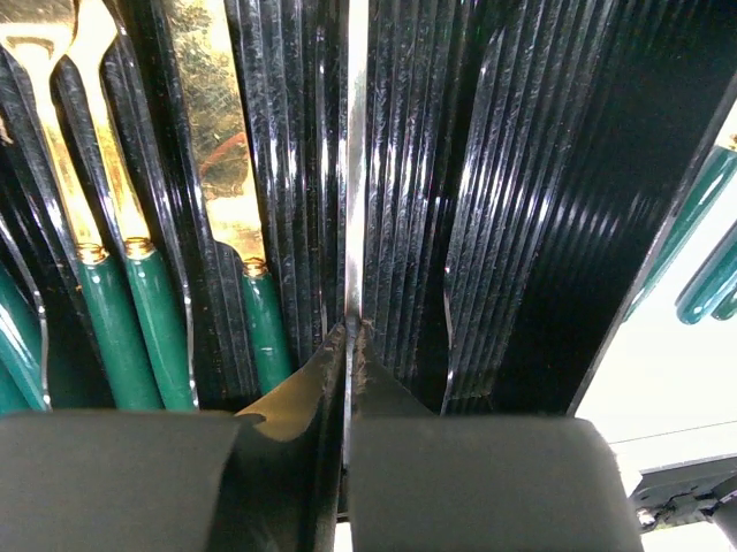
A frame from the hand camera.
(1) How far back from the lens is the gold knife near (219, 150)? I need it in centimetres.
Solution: 12.8 centimetres
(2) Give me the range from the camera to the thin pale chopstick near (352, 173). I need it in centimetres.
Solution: 13.8 centimetres
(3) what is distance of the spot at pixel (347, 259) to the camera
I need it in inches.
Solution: 5.9 inches
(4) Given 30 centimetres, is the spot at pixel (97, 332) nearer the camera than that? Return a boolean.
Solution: true
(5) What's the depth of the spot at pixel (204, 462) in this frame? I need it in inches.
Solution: 1.2 inches
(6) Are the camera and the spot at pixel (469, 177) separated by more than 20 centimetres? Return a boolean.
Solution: false
